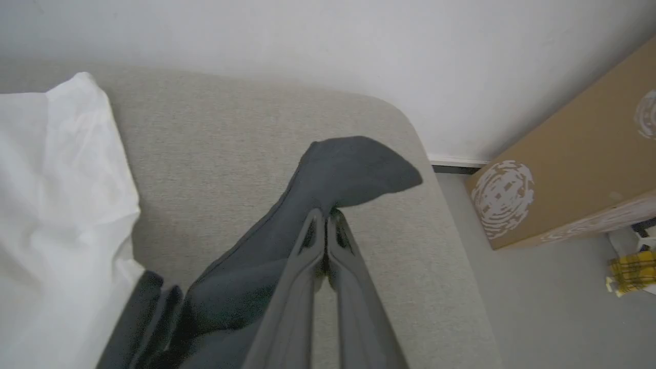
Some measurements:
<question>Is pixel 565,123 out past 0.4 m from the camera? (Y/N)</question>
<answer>Y</answer>
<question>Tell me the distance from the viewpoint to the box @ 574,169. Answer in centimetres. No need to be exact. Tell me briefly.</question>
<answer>Measured from the camera, the box @ 574,169 is 59 cm away.</answer>
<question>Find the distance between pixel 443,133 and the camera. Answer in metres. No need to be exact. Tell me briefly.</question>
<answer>The distance from the camera to pixel 443,133 is 0.70 m.</answer>
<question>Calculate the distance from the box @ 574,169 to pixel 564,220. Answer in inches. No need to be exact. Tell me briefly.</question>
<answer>The distance separating the box @ 574,169 and pixel 564,220 is roughly 5 in.</answer>
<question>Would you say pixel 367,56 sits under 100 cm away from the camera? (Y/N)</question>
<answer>Y</answer>
